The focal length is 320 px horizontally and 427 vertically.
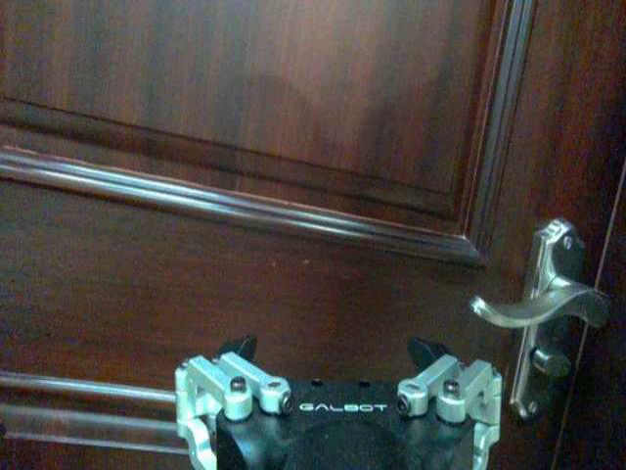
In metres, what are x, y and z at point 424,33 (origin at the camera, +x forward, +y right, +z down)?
(0.248, 0.084, -0.121)

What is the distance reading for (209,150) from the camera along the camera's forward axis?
24.6 centimetres

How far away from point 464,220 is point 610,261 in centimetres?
13.1

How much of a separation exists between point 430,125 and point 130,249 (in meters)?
0.251

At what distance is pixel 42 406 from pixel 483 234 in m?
0.385

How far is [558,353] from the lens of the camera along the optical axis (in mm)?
273

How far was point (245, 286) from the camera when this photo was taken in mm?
261

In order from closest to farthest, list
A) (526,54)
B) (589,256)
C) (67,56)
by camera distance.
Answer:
(67,56) < (526,54) < (589,256)

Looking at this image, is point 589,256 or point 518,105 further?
point 589,256

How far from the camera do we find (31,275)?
24.4 centimetres

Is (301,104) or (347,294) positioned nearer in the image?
(301,104)

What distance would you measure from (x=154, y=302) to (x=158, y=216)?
0.053m

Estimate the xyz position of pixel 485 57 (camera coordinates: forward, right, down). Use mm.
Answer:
(255, 136, -110)

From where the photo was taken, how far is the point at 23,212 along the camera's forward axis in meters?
0.237

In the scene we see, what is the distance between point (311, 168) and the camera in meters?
0.255

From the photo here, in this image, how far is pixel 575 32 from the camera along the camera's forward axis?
257 millimetres

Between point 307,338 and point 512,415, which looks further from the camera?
point 512,415

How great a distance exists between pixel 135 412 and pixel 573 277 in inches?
15.39

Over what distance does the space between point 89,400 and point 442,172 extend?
327mm

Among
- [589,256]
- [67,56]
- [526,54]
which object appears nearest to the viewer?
[67,56]

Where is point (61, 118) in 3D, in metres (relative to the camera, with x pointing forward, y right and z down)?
(0.233, -0.190, -0.067)

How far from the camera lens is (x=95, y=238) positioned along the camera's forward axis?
24.4cm

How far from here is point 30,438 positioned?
262 millimetres
